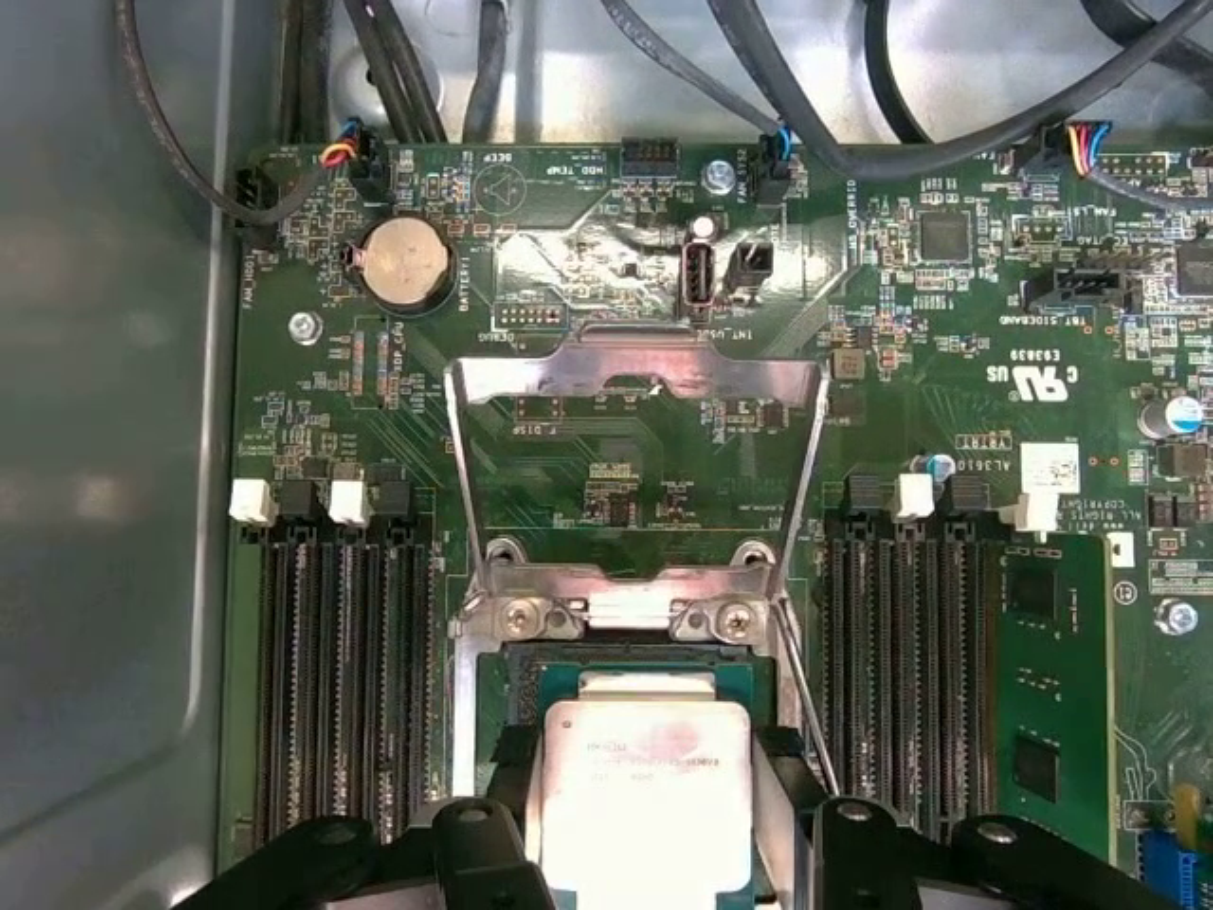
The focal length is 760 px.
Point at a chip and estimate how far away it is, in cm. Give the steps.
Pixel: (941, 228)
Endpoints: (920, 236), (969, 236)
Size in pixels = 969 − 920 = 49 px
Actual size ≈ 1.1 cm
Depth = focal length × actual size ÷ size in pixels = 760 × 1.1 ÷ 49 = 17.1 cm
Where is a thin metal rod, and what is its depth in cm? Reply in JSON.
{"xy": [781, 605], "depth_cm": 16.4}
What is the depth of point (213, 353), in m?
0.17
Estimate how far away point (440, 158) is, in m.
0.17
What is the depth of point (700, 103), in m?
0.19
